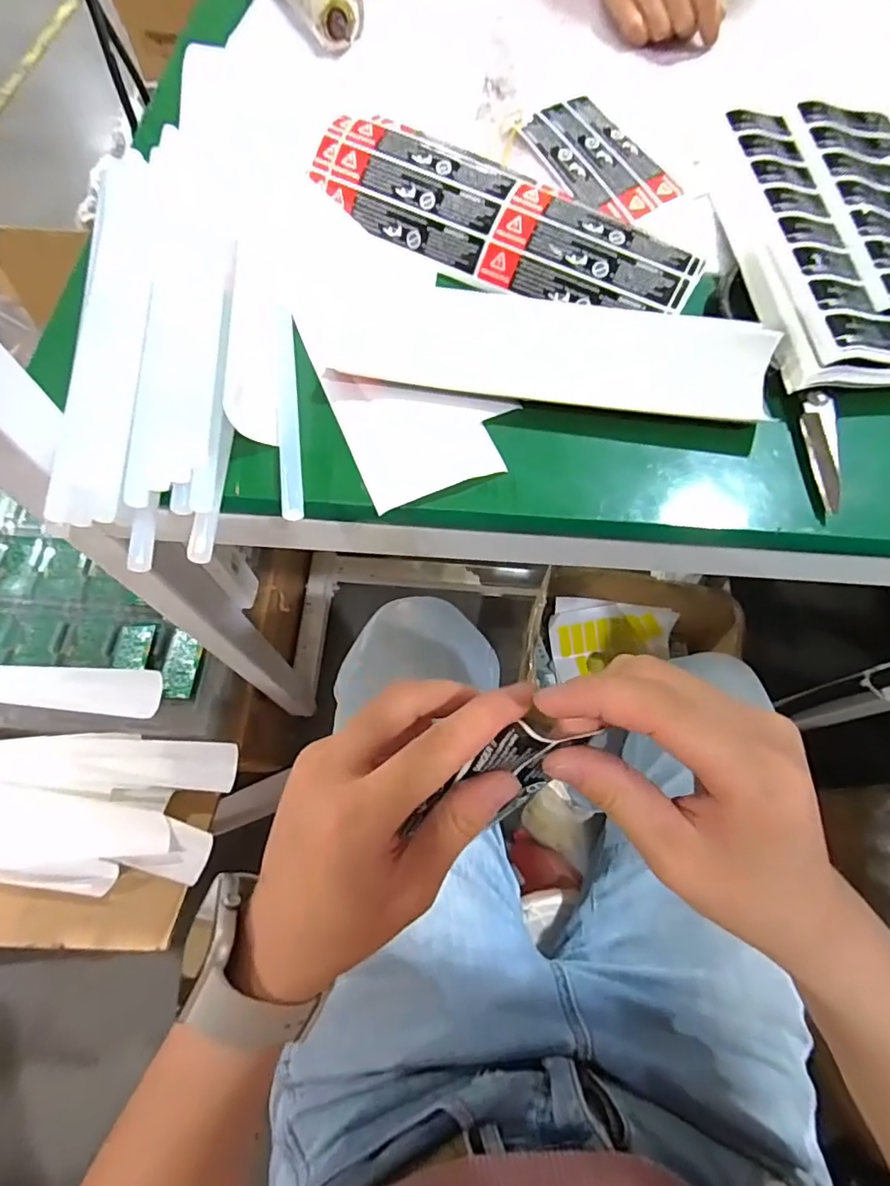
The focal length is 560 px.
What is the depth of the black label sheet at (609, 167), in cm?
39.9
